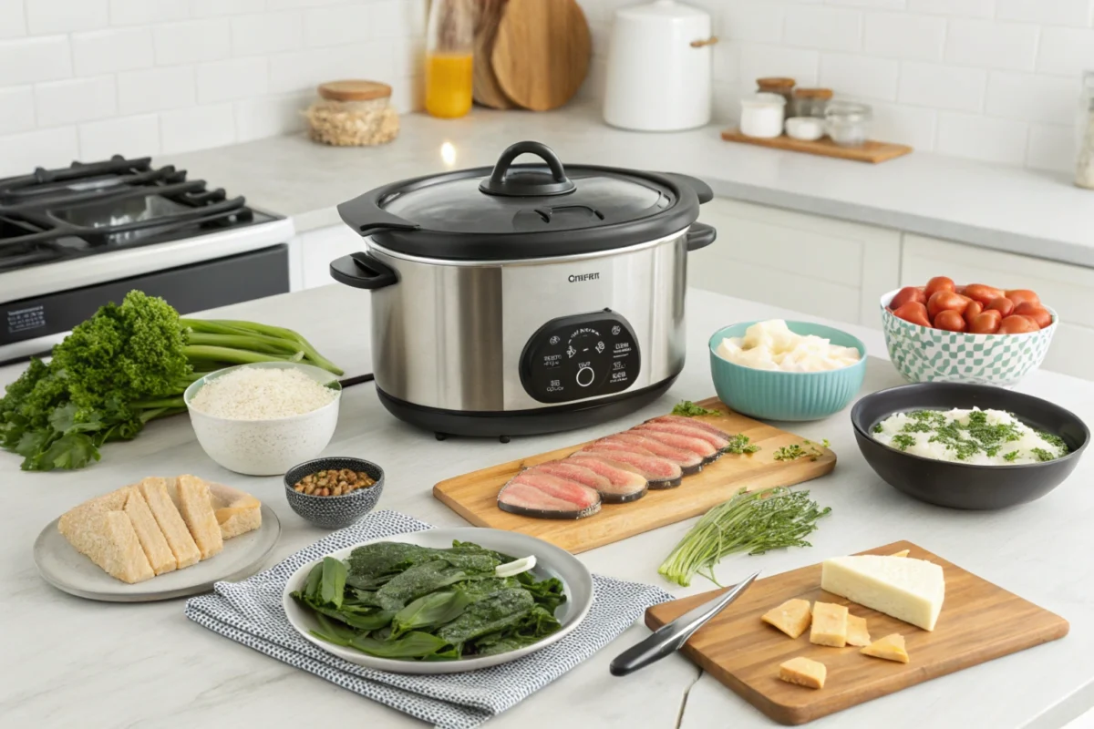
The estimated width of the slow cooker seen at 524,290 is 1.1 ft.
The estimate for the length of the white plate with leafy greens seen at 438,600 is 0.8 ft.
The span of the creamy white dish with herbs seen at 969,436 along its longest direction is 0.6 ft.
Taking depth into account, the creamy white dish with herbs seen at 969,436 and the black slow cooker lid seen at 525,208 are 1.5 ft apart.
